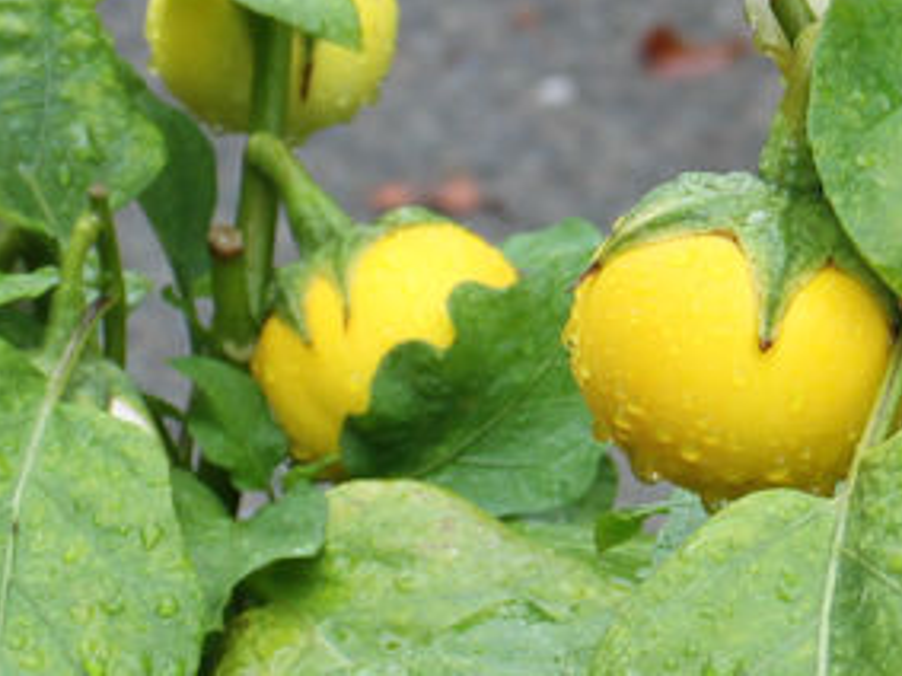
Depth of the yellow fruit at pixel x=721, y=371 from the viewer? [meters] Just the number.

0.684

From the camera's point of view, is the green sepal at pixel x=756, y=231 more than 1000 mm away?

no

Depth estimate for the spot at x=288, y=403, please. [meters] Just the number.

0.906

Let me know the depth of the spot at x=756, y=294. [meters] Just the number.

0.686

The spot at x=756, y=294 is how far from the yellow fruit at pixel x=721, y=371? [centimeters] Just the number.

1.5

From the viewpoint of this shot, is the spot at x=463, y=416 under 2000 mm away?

yes

